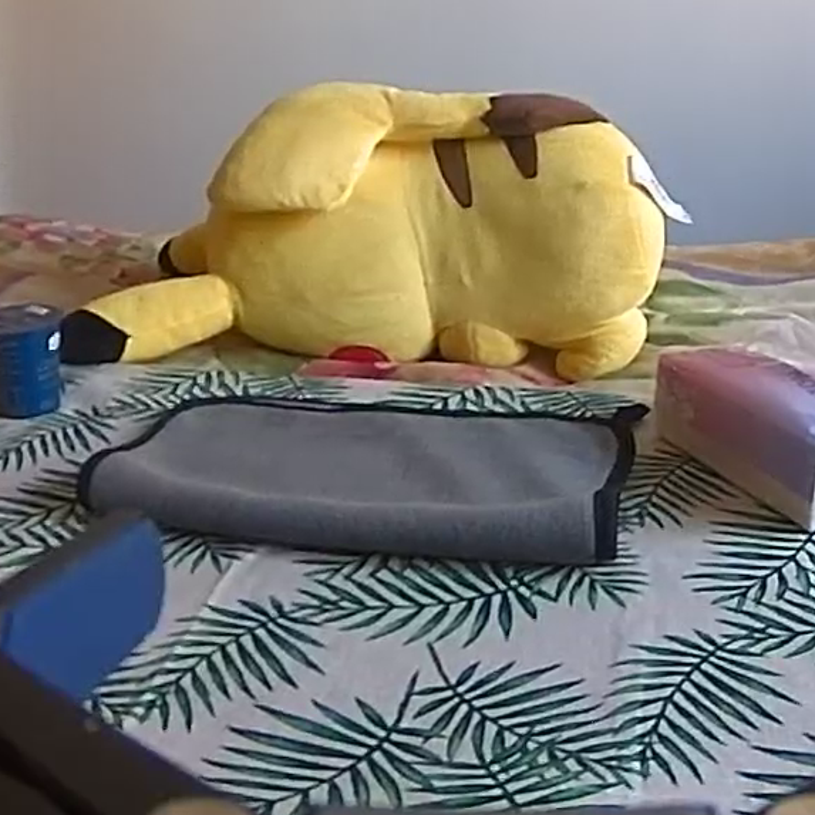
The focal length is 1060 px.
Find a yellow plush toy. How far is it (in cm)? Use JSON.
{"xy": [396, 219], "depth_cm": 83.7}
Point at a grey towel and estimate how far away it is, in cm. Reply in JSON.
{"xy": [325, 477], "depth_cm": 58.2}
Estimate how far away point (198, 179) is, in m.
1.98
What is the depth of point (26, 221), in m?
1.16
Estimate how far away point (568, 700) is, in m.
0.41
